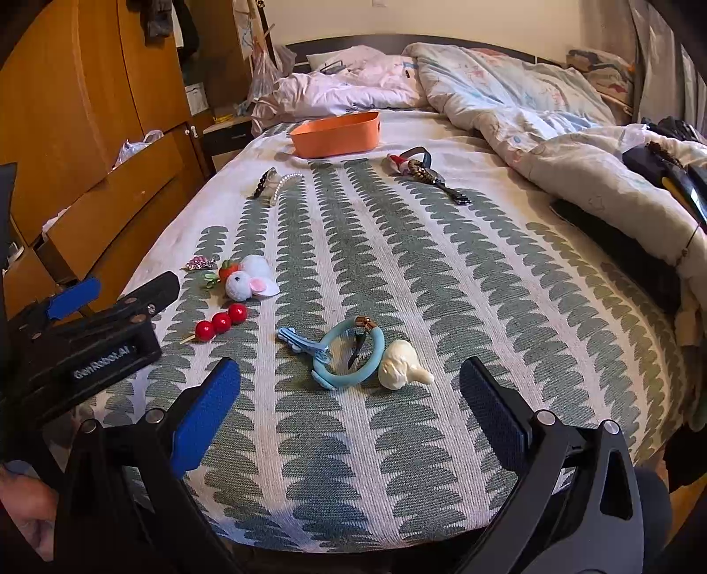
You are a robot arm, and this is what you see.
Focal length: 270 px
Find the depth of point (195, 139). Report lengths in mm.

approx. 1369 millimeters

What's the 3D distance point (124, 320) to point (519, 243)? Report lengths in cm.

approx. 34.1 centimeters

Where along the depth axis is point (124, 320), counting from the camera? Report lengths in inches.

approx. 3.5 inches

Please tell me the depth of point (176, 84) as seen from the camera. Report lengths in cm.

approx. 103.0 centimeters

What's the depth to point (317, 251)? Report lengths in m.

approx. 0.313 meters

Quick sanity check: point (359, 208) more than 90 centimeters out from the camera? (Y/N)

N

